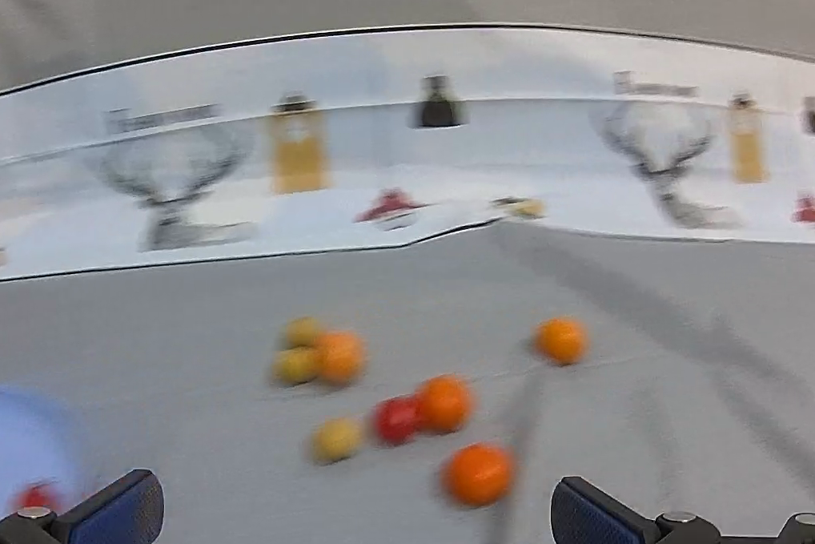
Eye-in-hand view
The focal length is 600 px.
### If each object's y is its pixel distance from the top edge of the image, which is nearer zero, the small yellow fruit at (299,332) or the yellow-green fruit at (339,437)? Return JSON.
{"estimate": "the small yellow fruit"}

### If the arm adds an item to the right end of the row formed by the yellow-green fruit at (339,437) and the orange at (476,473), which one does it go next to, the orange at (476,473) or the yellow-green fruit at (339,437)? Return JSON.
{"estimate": "the orange"}

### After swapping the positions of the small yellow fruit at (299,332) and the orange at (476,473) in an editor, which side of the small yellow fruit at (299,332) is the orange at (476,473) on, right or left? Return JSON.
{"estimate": "left"}

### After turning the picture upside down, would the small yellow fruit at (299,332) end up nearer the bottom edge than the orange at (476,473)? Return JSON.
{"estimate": "yes"}

